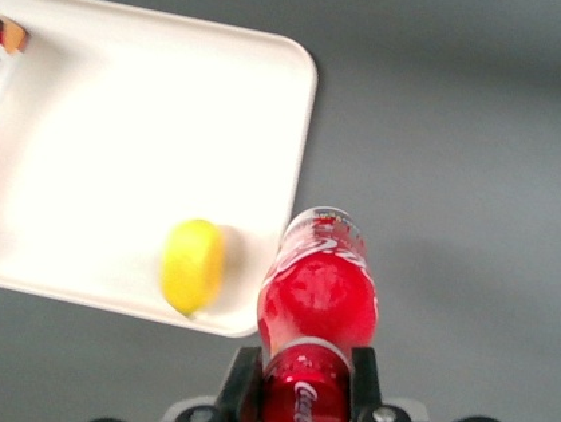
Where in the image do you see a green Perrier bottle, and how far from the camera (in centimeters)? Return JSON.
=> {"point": null, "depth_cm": null}
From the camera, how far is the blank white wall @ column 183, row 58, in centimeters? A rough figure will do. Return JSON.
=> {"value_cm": null}
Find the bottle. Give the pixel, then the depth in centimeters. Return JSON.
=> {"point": [313, 292], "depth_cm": 18}
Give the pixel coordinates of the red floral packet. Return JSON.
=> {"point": null}
